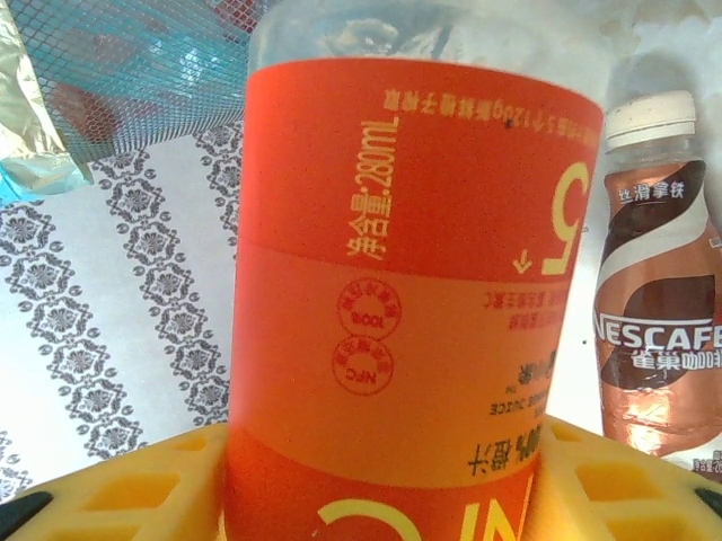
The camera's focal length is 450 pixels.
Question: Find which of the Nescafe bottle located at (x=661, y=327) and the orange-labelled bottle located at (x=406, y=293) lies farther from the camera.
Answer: the Nescafe bottle

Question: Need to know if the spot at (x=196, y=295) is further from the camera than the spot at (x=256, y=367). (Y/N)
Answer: Y

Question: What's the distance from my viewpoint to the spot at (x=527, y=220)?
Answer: 6.0 cm

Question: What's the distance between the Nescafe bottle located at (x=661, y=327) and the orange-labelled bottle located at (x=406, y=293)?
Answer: 16.5 cm

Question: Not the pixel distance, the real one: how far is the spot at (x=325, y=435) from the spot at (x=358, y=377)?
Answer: 1.0 cm

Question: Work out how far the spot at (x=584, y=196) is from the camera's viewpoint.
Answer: 6.8 cm

